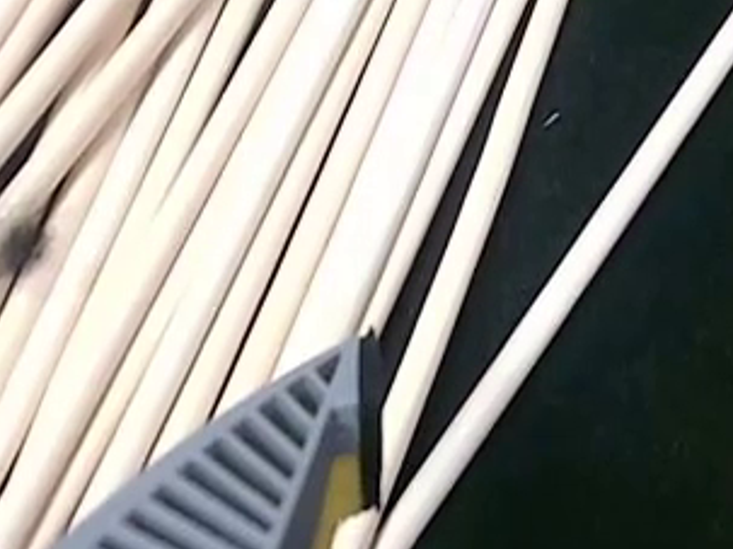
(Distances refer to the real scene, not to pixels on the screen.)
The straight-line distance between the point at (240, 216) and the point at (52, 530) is 5 cm.
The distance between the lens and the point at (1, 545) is 16 cm.
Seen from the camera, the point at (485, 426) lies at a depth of 17 cm.
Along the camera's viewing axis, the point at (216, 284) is 18 cm out.
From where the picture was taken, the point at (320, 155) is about 19 cm away.
